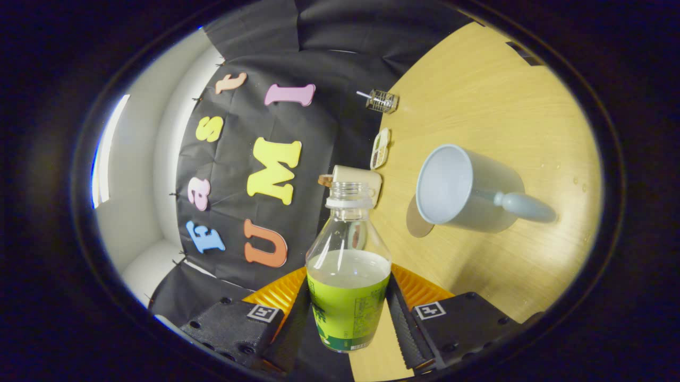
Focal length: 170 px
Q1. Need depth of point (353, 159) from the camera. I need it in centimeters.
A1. 79.3 centimeters.

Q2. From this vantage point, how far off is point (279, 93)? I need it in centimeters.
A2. 72.0 centimeters.

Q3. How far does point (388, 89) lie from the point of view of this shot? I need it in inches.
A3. 27.8 inches.

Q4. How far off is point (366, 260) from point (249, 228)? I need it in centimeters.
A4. 99.7 centimeters.

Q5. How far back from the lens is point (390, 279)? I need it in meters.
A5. 0.107 meters.

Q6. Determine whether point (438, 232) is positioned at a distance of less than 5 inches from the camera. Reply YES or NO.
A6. NO.

